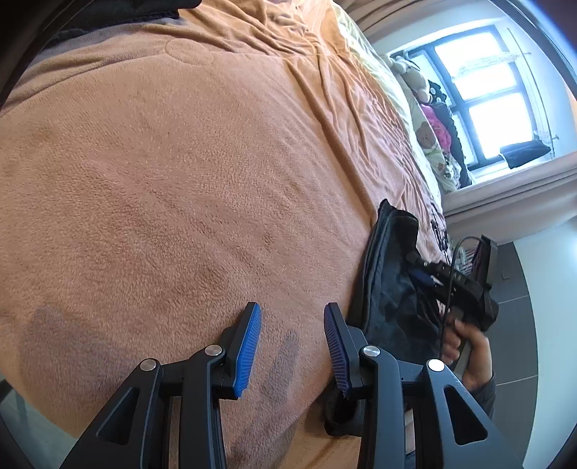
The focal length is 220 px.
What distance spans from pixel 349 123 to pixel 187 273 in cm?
36.7

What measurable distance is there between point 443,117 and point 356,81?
139.8 cm

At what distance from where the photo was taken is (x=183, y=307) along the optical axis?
0.307 feet

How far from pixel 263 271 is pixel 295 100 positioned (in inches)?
8.57

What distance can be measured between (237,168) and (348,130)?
0.886 feet

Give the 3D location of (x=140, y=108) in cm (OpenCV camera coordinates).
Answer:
(-9.2, -8.7, 9.1)

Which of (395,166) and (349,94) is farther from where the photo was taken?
(395,166)

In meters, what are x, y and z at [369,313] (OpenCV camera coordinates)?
(0.071, 0.058, 0.184)

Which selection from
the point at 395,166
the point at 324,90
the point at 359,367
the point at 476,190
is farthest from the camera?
the point at 476,190

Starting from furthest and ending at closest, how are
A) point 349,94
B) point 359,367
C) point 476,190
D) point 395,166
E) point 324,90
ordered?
point 476,190 > point 395,166 > point 349,94 > point 324,90 > point 359,367

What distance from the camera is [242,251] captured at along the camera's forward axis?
0.419 ft

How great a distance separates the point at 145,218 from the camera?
8.9 centimetres

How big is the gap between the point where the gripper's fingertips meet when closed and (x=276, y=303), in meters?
0.010

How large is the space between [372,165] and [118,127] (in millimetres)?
379

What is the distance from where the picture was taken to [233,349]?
77 millimetres

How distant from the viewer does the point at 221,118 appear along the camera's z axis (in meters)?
0.139

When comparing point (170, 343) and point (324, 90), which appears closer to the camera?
point (170, 343)

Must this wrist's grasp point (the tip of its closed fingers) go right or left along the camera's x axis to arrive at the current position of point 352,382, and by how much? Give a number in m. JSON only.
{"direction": "right", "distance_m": 0.021}

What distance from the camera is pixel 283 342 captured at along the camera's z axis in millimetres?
132

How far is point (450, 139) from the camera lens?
1.288 meters

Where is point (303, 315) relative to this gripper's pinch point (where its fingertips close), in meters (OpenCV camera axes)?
(0.010, 0.012, 0.020)

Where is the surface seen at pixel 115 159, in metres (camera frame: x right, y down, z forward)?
(-0.090, -0.046, 0.079)

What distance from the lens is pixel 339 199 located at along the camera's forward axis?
23.0 cm

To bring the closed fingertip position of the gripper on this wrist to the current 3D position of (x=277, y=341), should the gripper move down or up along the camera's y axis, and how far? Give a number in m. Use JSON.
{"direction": "down", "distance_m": 0.022}

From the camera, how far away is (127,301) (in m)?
0.074

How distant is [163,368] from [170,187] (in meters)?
0.088
